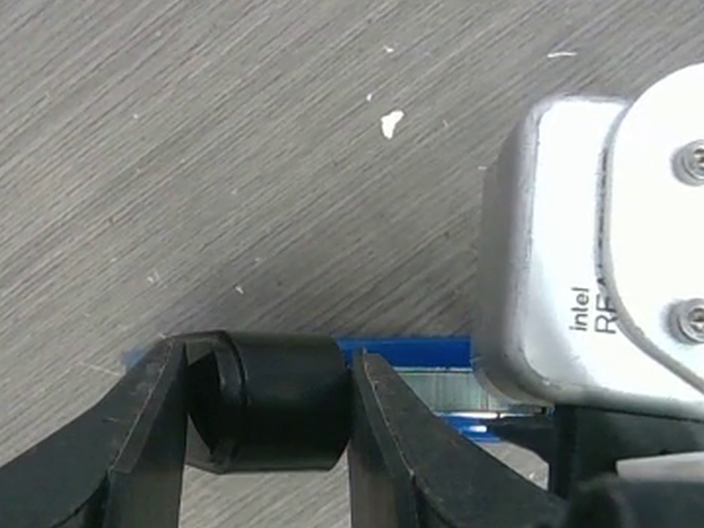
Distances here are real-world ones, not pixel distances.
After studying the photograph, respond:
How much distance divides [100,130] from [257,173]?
0.064 meters

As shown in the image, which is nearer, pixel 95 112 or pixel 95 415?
pixel 95 415

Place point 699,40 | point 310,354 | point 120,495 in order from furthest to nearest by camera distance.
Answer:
point 699,40 > point 310,354 > point 120,495

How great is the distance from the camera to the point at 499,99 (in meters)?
0.285

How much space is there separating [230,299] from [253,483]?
69 mm

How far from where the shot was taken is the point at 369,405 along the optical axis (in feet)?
0.371

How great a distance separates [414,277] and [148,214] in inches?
4.07

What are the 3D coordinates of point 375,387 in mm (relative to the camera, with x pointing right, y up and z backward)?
(3, -19, -120)

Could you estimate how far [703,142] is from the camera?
0.099m

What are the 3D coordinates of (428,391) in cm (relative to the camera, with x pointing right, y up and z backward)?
(2.3, -3.9, -23.9)

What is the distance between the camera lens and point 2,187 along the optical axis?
0.958ft

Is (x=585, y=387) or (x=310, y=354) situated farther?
(x=310, y=354)

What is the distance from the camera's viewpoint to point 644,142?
0.331ft

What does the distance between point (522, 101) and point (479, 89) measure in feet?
0.052

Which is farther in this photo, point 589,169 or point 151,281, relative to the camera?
point 151,281

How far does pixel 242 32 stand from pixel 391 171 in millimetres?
78

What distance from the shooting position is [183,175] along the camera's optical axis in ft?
0.948

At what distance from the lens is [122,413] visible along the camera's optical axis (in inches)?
4.10

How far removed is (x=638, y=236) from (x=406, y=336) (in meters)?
0.188

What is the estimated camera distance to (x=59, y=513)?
2.71 inches

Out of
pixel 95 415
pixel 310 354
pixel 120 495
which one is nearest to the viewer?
pixel 120 495

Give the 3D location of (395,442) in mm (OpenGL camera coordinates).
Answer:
(5, -23, -98)

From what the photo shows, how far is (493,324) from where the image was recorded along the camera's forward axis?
0.112 metres
